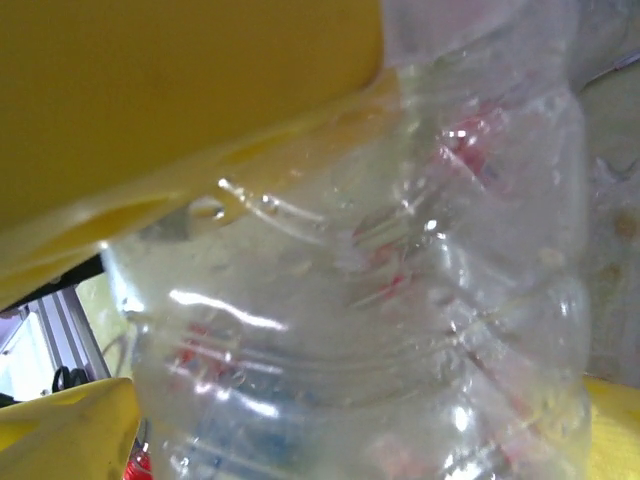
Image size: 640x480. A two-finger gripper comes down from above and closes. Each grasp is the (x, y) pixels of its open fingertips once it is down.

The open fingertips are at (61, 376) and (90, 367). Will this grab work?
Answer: Yes

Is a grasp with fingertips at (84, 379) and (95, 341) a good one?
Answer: No

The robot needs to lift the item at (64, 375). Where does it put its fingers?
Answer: [[68, 397], [80, 358]]

